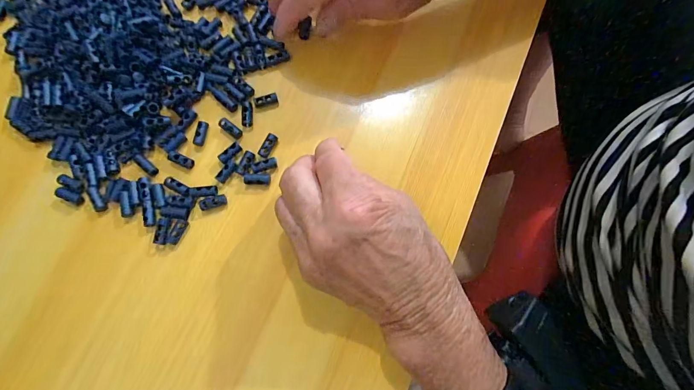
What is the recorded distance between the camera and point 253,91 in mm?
261

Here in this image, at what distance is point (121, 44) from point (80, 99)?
0.051 metres

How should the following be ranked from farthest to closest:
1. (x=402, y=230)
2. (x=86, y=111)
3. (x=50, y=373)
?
(x=86, y=111)
(x=50, y=373)
(x=402, y=230)

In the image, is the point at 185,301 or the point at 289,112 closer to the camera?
the point at 185,301

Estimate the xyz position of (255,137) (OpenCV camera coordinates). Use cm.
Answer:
(-7.0, -4.4, 25.7)

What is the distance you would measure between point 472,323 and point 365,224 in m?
0.083

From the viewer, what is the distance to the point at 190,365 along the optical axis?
21.7 cm

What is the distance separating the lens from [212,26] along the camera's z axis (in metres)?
0.271

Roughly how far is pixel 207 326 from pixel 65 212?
13.7cm

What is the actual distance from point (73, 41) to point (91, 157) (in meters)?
0.095

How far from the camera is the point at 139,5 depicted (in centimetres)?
27.6

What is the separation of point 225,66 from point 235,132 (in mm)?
57

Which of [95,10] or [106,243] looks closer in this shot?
[106,243]

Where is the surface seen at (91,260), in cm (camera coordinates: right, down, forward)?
(-17.9, 4.6, 23.7)

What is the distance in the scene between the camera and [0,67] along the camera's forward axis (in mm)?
273

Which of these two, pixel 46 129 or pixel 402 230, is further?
pixel 46 129

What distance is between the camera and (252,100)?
260 mm

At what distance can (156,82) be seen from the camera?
0.845 feet

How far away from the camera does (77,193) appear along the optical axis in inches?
9.65

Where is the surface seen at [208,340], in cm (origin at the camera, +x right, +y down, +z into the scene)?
(-9.1, 9.5, 22.1)

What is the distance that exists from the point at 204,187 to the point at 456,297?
18.4cm

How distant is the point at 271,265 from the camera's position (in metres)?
0.234

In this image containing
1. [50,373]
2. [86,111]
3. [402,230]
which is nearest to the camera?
[402,230]
